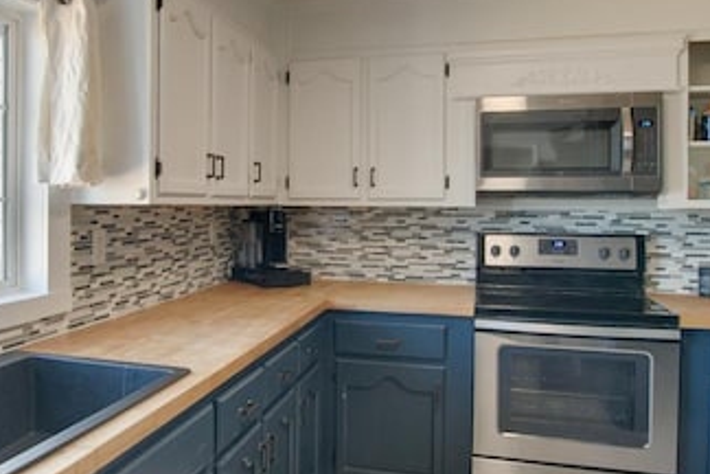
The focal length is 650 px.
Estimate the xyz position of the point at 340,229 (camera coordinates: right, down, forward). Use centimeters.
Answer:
(-9, -4, 341)

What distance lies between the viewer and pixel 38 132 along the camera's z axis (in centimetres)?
171

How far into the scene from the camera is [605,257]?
3.02 metres

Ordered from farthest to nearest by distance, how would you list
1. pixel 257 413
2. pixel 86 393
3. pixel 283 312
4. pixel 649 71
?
pixel 649 71 → pixel 283 312 → pixel 257 413 → pixel 86 393

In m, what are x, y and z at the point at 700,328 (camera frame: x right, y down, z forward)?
(1.22, 0.32, 2.56)

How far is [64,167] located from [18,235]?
0.97ft

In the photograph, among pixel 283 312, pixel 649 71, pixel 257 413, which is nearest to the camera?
pixel 257 413

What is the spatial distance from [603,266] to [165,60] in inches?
81.7

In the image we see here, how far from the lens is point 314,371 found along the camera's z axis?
2.60m

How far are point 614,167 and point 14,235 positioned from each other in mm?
2371

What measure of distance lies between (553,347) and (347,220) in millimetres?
1220

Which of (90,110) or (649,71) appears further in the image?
(649,71)

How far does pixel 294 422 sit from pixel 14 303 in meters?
1.09

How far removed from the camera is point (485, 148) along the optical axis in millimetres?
3004

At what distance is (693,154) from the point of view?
315 cm

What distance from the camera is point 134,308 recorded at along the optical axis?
2.31 m

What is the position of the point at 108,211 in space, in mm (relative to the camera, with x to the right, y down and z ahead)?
(-847, -86, 2130)

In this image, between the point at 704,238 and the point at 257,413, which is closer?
the point at 257,413

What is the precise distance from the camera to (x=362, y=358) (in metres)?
2.72

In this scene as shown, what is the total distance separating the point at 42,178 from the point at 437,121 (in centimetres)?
185

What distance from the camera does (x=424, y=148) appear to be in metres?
3.07

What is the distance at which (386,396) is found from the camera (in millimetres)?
2723

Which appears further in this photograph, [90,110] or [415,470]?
[415,470]
